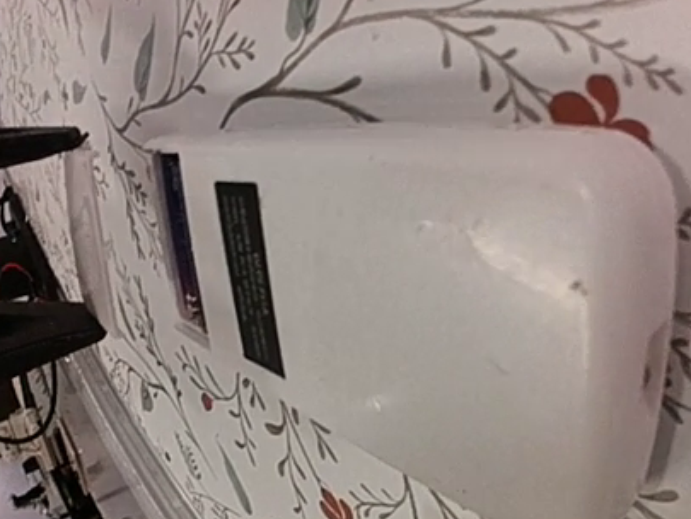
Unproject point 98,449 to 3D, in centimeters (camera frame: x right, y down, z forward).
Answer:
(-24.6, 18.1, 51.7)

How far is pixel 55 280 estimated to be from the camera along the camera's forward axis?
448mm

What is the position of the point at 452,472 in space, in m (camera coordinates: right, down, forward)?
(0.014, 0.029, 0.075)

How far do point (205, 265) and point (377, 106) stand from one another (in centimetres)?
5.4

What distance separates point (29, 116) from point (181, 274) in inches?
13.48

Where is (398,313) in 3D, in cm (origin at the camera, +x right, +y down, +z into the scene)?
(0.7, 0.7, 7.7)

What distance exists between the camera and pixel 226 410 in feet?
0.631

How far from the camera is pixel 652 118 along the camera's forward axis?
60 millimetres

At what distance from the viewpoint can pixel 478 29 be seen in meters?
0.076

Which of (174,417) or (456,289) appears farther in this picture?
(174,417)

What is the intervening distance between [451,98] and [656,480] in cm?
6.3

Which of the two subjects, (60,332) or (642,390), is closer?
(642,390)

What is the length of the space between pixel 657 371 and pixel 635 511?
0.099ft

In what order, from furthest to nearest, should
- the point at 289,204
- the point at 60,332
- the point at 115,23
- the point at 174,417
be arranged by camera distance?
1. the point at 174,417
2. the point at 115,23
3. the point at 60,332
4. the point at 289,204

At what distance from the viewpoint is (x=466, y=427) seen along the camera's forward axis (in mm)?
71

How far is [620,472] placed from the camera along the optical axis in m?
0.059

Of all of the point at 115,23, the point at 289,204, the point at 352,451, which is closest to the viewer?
the point at 289,204

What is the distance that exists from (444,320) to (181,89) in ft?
0.392

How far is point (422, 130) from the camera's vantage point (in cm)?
7.1

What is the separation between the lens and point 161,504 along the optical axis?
0.343m

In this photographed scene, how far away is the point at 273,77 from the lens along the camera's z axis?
0.120 metres

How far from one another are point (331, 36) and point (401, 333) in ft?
0.188

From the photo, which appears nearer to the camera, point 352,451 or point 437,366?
point 437,366
